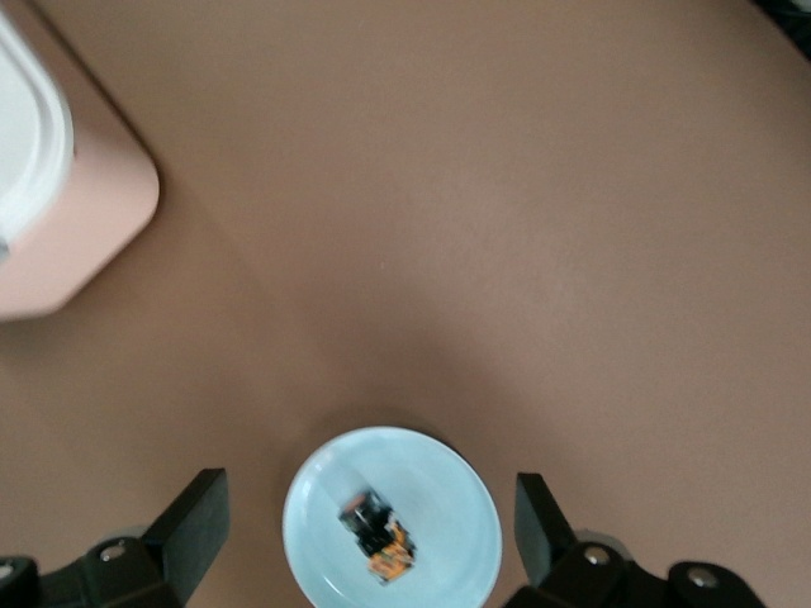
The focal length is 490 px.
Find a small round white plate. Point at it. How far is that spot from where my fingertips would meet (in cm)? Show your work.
Where the fingertips would meet: at (376, 484), depth ~ 16.4 cm
Small round white plate: at (440, 500), depth ~ 41.5 cm
Forward = object depth - fingertip depth = 41.5 - 16.4 = 25.1 cm
Right of the fingertips ~ 3.8 cm
Down from the fingertips ~ 10.6 cm
Distance = sqrt(forward**2 + right**2 + down**2) = sqrt(25.1**2 + 3.8**2 + 10.6**2) = 27.5 cm
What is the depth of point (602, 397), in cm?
39.9
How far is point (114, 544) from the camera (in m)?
0.108
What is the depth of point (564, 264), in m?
0.401
